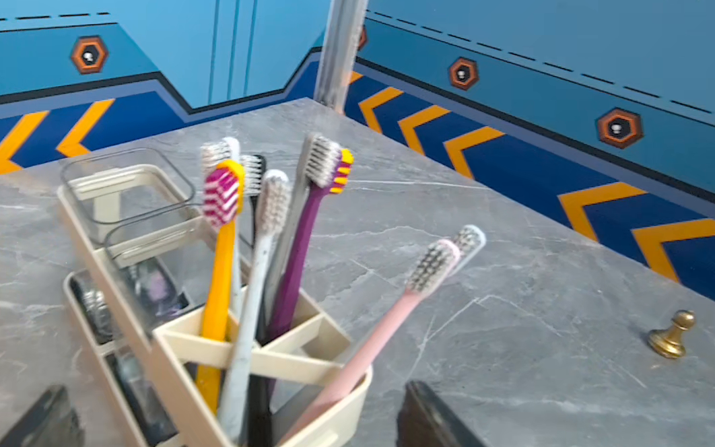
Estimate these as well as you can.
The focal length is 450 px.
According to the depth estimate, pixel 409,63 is seventy-six centimetres from the camera.
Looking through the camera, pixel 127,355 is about twenty-nine centimetres away.
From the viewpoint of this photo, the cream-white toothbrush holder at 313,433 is twenty centimetres away.
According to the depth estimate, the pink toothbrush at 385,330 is twenty centimetres from the camera.
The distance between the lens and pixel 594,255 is sixty centimetres.
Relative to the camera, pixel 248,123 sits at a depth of sixty-six centimetres.
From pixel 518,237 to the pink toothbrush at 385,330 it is forty-two centimetres.
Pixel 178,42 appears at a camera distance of fifty-four centimetres.
